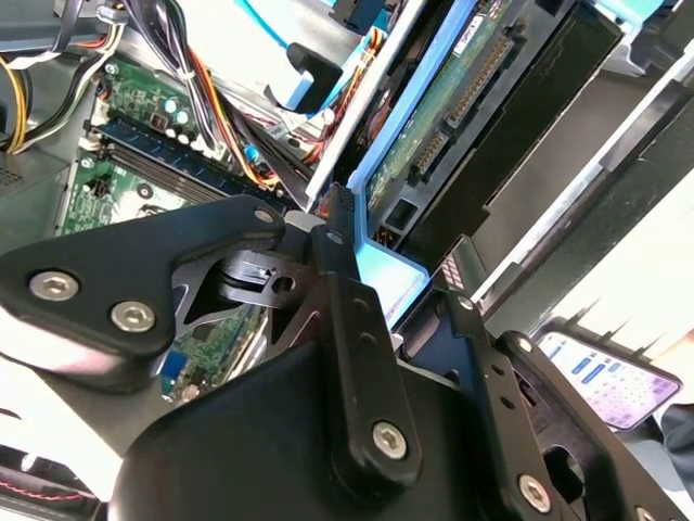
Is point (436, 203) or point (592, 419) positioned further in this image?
point (436, 203)

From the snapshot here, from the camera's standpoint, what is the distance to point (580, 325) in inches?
15.24

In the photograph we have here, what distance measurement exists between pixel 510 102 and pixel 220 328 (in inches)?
12.83

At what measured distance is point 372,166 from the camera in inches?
5.99

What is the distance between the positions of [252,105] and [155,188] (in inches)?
3.75

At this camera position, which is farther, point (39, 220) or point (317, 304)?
point (39, 220)

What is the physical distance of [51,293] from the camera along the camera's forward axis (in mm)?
63

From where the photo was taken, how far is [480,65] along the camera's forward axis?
0.12 meters

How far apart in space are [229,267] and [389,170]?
2.59 inches

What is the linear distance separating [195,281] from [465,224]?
0.09 metres

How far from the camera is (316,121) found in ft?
0.84

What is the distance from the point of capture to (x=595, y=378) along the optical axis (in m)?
0.40

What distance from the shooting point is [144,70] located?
0.936ft

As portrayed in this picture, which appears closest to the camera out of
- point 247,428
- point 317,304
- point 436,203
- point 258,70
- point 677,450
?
point 247,428

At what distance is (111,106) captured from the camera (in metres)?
0.29

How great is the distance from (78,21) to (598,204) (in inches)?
10.48

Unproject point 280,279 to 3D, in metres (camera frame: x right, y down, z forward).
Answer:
(-0.017, 0.006, 0.114)

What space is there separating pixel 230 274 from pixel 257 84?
233 mm

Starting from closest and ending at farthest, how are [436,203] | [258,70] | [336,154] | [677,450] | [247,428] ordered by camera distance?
[247,428] → [436,203] → [336,154] → [258,70] → [677,450]

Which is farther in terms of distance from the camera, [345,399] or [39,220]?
[39,220]

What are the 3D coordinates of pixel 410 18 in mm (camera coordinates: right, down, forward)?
(22, -82, 146)

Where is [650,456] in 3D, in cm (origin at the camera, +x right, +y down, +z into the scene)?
(44.6, 29.0, 62.1)

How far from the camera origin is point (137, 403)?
0.215 feet
